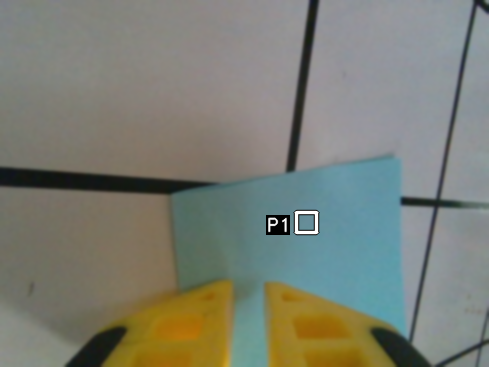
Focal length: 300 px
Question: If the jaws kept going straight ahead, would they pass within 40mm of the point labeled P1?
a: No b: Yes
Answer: b

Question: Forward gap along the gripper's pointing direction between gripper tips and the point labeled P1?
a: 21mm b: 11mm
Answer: a

